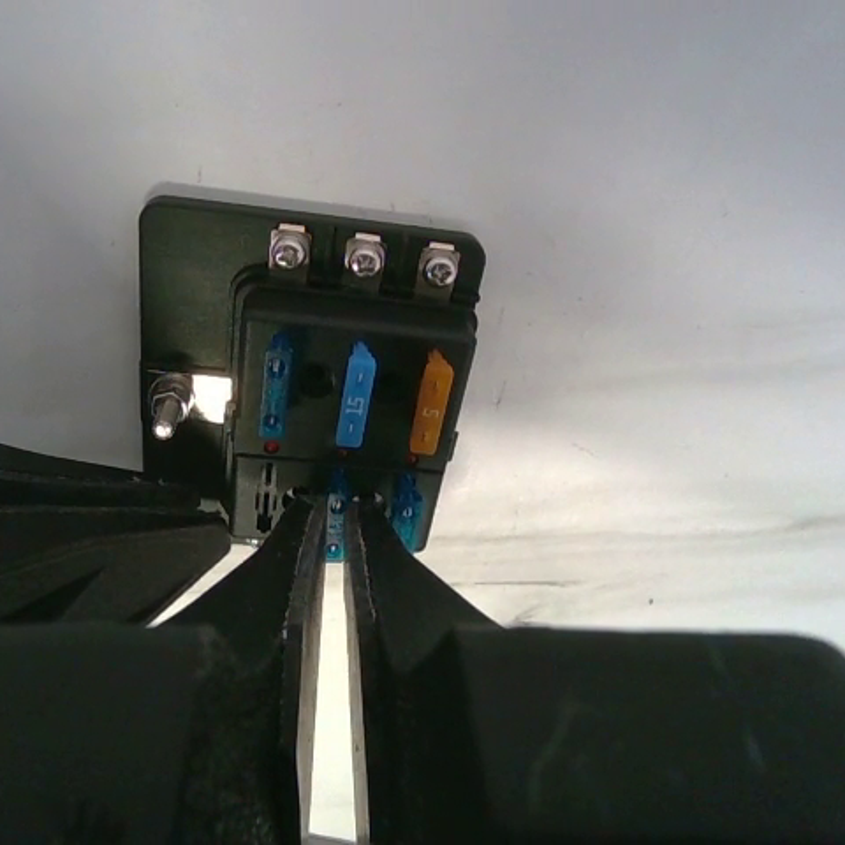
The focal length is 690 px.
What's the distance between the gripper's fingertips and the small blue fuse at 280,352? -> 3.8 centimeters
